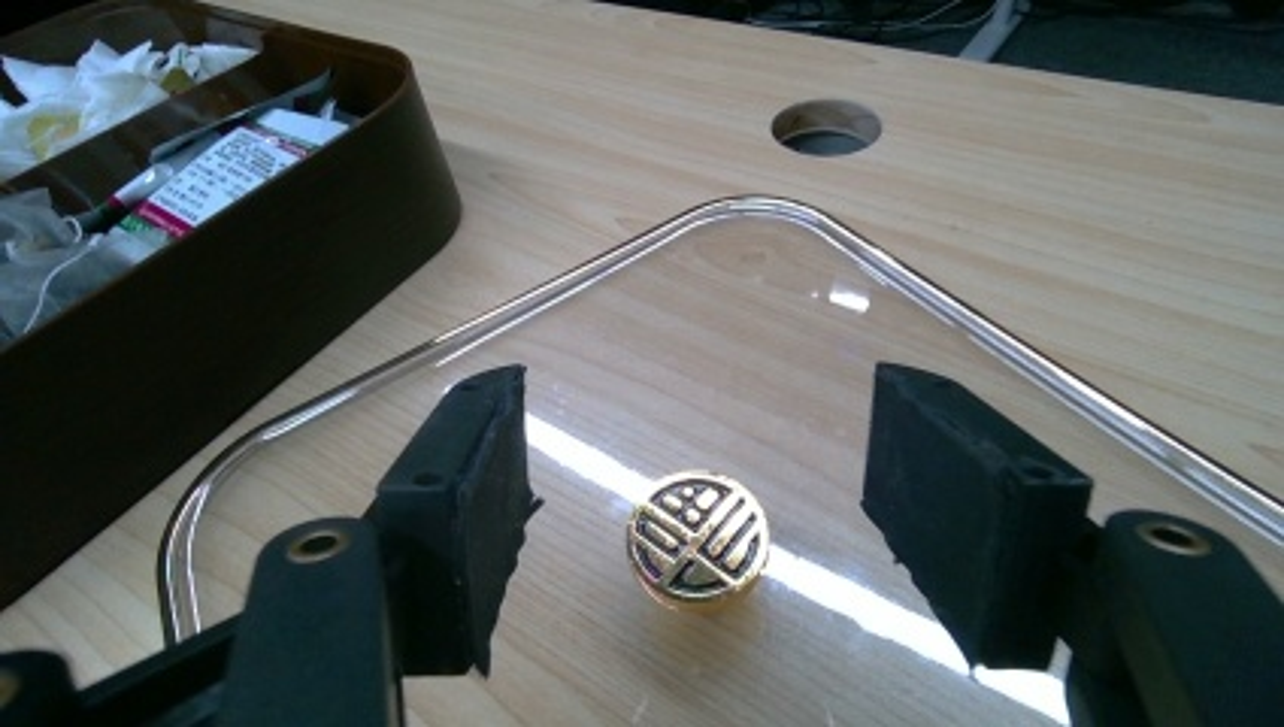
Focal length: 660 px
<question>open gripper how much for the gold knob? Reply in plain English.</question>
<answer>My estimate is 3.1 cm.</answer>
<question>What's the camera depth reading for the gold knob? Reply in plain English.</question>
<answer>15.1 cm from the camera.</answer>
